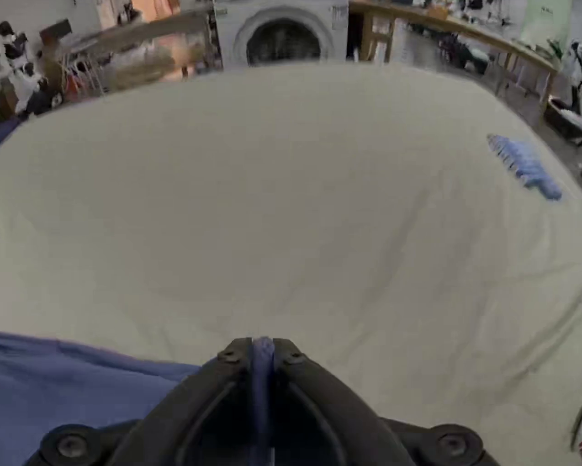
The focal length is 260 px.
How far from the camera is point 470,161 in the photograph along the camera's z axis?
1.194 ft

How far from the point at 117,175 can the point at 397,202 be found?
0.41 metres

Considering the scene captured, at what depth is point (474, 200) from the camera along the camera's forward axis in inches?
12.19

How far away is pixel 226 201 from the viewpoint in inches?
12.02

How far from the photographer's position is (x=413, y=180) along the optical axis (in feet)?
1.08

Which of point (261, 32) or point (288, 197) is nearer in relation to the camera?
point (288, 197)

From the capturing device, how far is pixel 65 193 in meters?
0.32

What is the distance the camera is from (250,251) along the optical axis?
0.867 ft

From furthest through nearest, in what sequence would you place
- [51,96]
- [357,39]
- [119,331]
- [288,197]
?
1. [51,96]
2. [357,39]
3. [288,197]
4. [119,331]

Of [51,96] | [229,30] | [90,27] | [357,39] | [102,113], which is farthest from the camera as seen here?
[90,27]

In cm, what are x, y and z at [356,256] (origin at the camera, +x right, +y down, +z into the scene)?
(6.7, 2.4, 26.0)

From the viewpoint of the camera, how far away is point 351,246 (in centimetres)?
26.7

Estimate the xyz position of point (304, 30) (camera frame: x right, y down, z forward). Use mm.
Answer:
(87, -907, 943)

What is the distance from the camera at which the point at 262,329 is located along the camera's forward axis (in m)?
0.22

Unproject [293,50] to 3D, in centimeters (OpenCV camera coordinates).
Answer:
(3.4, -85.6, 103.0)

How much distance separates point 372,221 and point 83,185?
1.448ft

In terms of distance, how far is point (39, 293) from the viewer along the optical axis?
0.711 ft

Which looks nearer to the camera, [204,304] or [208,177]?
[204,304]

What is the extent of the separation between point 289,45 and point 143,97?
0.80 m

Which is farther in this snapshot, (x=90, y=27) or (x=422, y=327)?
(x=90, y=27)

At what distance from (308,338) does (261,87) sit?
0.52m

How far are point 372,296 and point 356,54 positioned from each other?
126.6cm

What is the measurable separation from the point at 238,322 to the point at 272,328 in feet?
0.10
